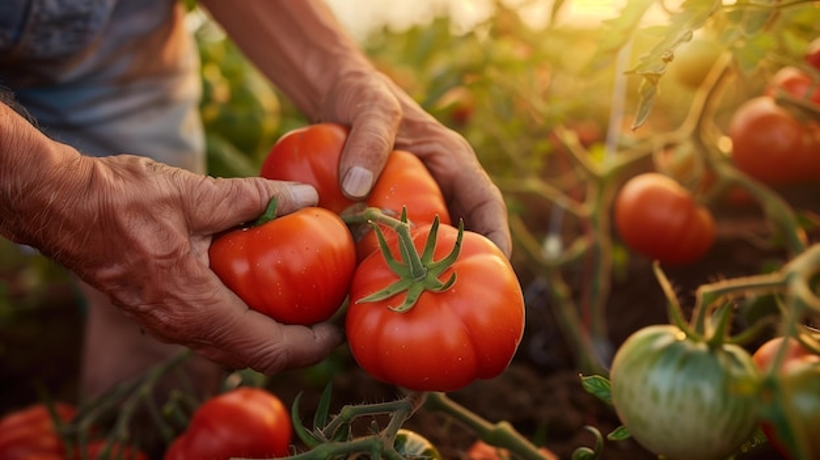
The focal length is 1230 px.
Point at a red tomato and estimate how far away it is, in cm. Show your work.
Location: (324, 176)
Edge pixels: (271, 148), (448, 212)
Span in the image = √((448 - 271)² + (212 - 148)²) = 188 px
Physical span ≈ 9.5 cm
Depth = focal length · physical span / span in the image = 1230 · 9.5 / 188 = 62.2 cm
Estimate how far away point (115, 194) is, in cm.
57.2
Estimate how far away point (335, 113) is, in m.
0.694
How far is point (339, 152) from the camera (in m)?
0.627
